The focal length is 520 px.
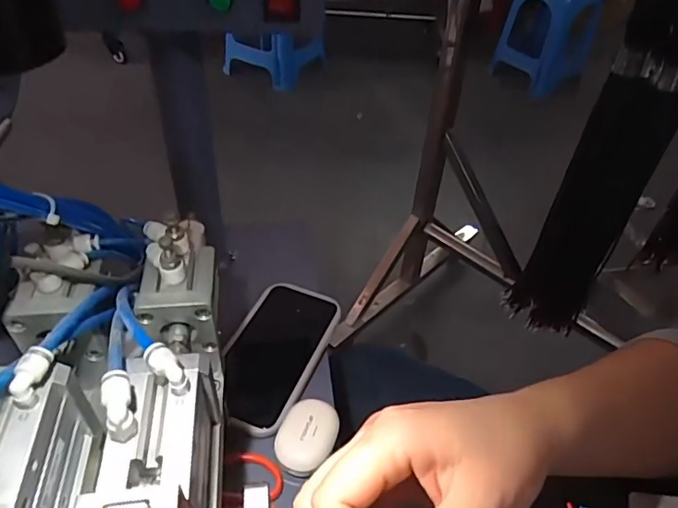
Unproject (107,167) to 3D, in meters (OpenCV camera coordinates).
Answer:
(-0.223, -0.084, 0.516)

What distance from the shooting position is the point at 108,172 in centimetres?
52.1

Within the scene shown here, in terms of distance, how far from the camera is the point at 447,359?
1.399 m

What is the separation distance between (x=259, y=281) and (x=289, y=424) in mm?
973

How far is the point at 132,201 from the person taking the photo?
55.4 cm

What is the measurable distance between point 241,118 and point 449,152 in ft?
3.573

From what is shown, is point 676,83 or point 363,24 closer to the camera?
point 676,83

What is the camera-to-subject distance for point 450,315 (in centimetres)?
139.7

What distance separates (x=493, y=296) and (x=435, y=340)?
0.651ft

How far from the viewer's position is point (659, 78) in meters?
0.670

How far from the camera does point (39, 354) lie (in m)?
0.260

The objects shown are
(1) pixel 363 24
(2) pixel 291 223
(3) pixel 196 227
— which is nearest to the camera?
(3) pixel 196 227

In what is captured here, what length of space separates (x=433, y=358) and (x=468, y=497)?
1.240 m

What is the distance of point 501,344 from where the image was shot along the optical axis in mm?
1394

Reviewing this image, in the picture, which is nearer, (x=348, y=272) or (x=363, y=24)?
(x=348, y=272)

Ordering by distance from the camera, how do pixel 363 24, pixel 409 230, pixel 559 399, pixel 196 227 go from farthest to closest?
pixel 363 24
pixel 409 230
pixel 196 227
pixel 559 399

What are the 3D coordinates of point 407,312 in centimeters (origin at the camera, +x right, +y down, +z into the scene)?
(18.5, 15.8, 137.5)

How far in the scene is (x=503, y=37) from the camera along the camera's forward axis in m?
1.982

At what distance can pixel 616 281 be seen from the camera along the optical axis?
125.0 centimetres

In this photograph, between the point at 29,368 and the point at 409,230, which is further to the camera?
the point at 409,230

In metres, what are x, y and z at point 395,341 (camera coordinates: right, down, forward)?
(0.152, 0.233, 1.369)

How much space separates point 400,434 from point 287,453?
0.704 feet

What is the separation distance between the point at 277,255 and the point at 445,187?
59.1 centimetres
